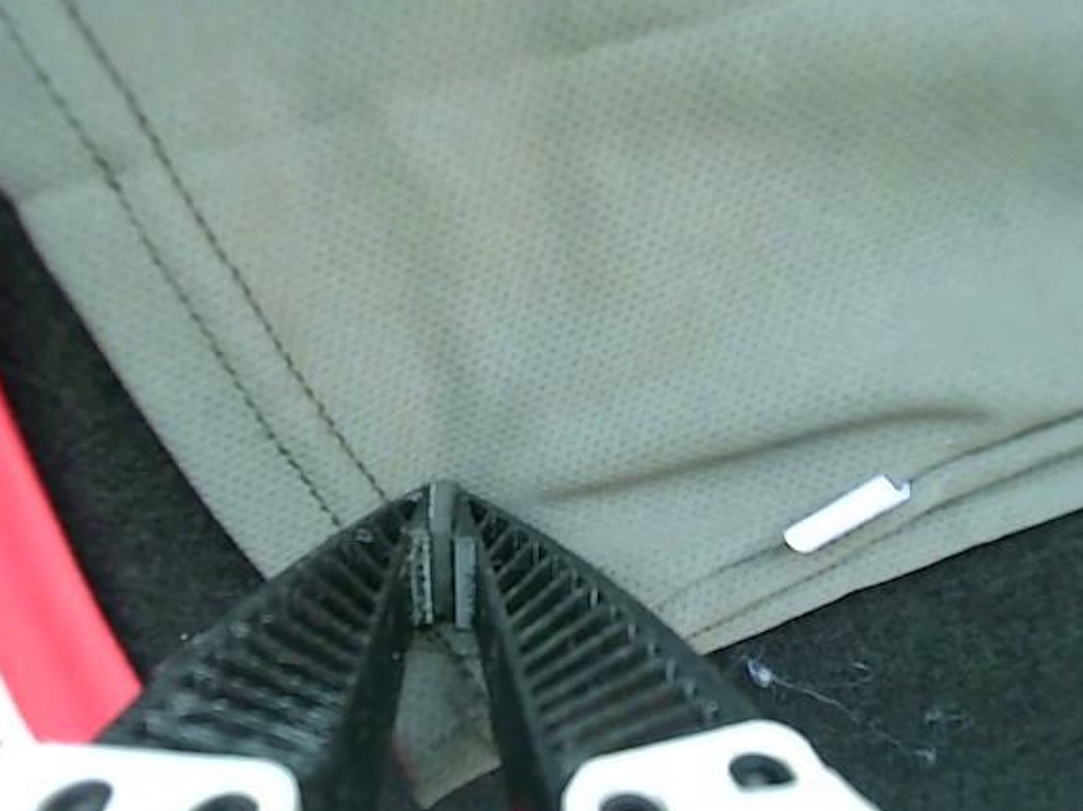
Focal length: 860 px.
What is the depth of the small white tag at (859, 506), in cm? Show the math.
Actual size ≈ 2.2 cm
Endpoints: (788, 546), (900, 483)
Size in the image = √((900 - 788)² + (546 - 483)²) = 129 px
Distance = focal length · actual size / size in the image = 860 · 2.2 / 129 = 14.7 cm
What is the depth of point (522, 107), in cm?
13.8
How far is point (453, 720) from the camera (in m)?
0.148
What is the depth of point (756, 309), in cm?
14.3
